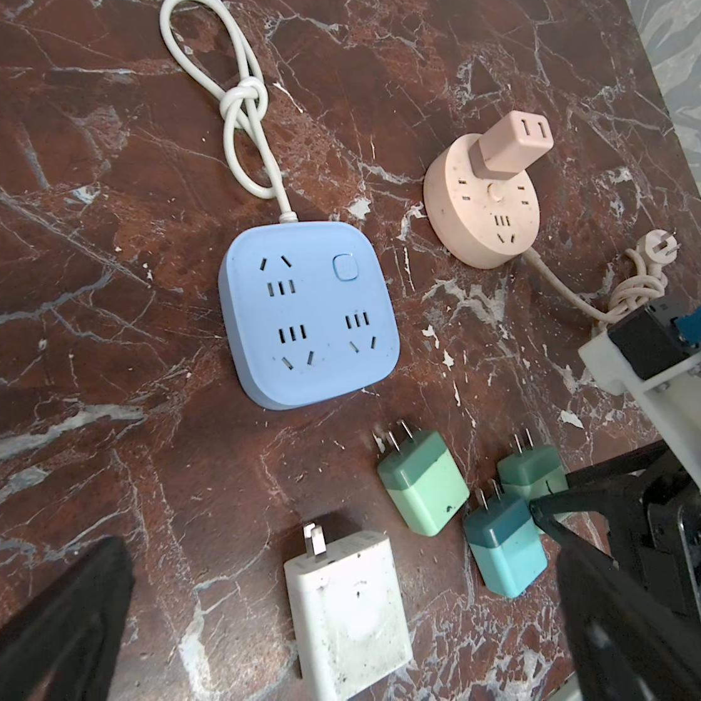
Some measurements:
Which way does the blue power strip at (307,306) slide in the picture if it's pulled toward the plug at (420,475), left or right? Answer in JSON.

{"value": "right"}

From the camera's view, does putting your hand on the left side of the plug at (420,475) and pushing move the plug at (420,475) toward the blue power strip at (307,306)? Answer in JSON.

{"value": "no"}

